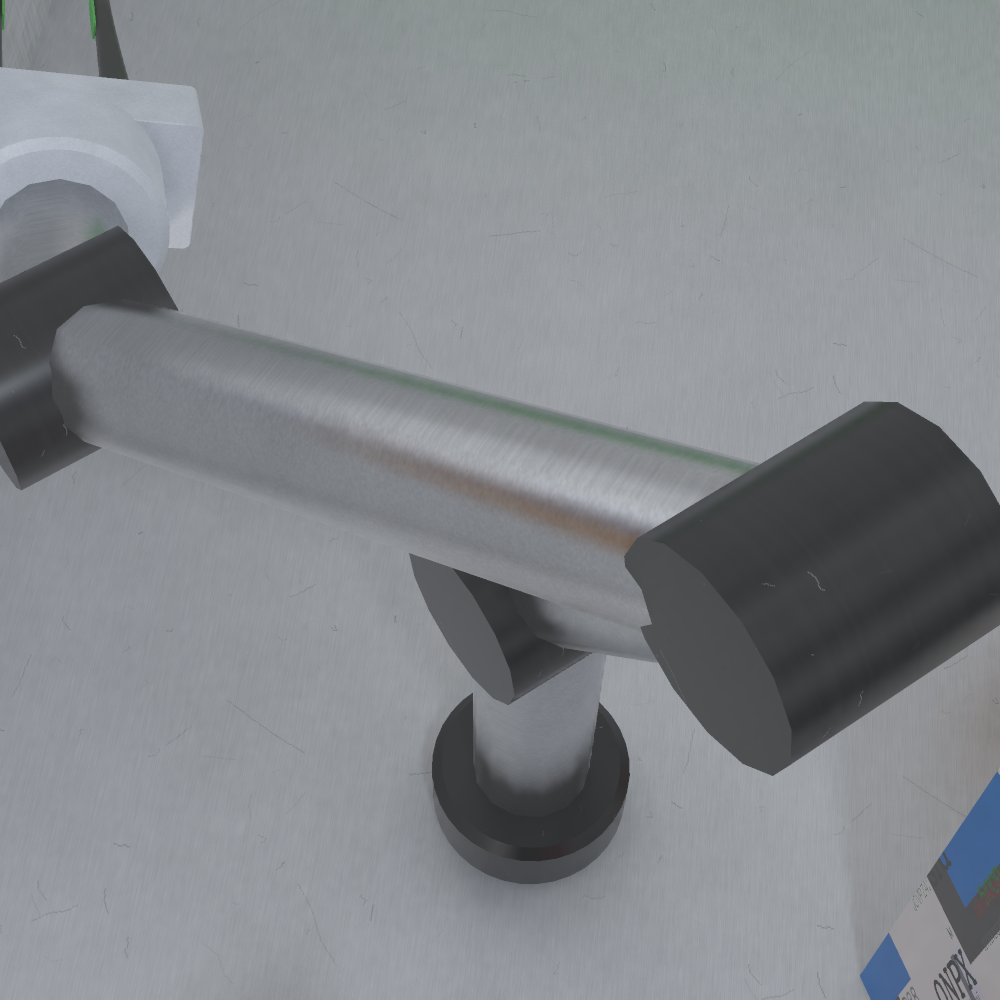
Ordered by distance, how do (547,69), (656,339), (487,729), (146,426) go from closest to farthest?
(146,426) → (487,729) → (656,339) → (547,69)

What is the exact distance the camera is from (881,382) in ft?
2.73

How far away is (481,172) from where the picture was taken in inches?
35.06

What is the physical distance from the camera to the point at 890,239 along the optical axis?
87.3cm

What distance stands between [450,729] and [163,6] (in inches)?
17.76

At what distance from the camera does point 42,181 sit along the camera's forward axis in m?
0.59

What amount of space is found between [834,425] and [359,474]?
0.12m

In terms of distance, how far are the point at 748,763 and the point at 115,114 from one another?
342mm

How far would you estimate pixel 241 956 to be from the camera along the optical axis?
0.69 metres

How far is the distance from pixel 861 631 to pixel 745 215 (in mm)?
540

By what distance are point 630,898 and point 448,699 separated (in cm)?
11.1

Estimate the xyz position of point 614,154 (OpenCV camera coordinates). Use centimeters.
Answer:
(5.7, -17.2, 89.8)

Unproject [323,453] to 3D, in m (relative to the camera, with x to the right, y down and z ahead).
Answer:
(-0.045, -0.012, 0.456)

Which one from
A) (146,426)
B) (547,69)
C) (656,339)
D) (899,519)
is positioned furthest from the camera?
(547,69)

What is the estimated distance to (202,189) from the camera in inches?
34.76

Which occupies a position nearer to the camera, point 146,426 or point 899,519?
point 899,519

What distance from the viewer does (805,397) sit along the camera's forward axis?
0.83 metres

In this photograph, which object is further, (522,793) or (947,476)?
(522,793)

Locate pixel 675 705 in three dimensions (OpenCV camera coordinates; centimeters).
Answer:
(7.3, 8.5, 74.8)

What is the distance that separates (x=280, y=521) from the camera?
2.590 feet

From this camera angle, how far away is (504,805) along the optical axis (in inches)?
26.90

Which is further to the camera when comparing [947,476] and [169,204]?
[169,204]

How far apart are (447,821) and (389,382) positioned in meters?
0.28
